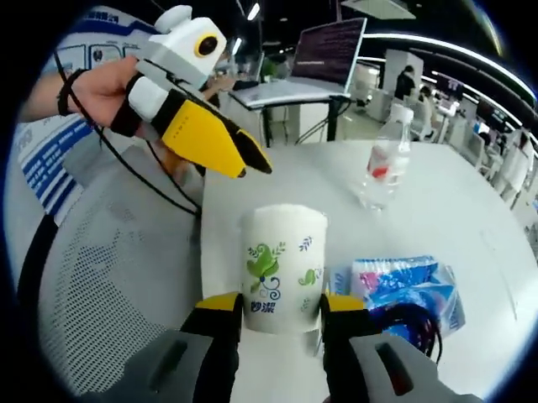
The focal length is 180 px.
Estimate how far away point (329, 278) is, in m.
0.172
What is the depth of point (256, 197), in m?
0.307
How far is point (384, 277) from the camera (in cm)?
17.0
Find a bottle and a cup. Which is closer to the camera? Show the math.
Bottle: pixel (391, 150), depth: about 19.3 cm
Cup: pixel (282, 235), depth: about 10.1 cm
Depths: 10.1 < 19.3
Closer: cup
